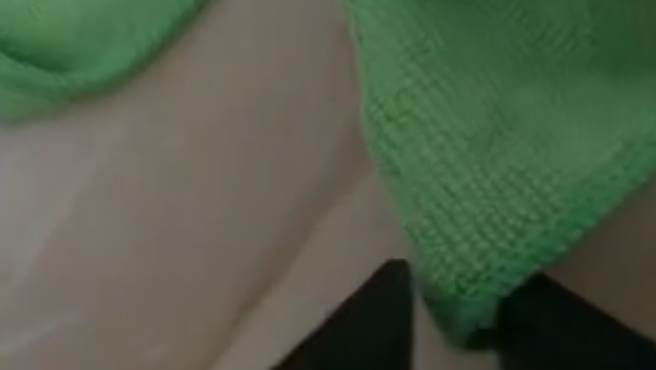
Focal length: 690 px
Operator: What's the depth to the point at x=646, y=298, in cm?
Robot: about 11.2 centimeters
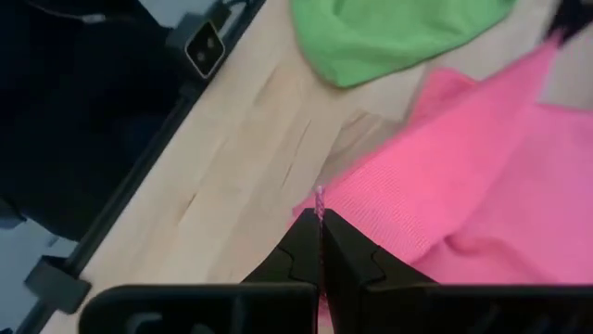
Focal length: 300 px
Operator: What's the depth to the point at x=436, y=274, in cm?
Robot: about 21.6 centimeters
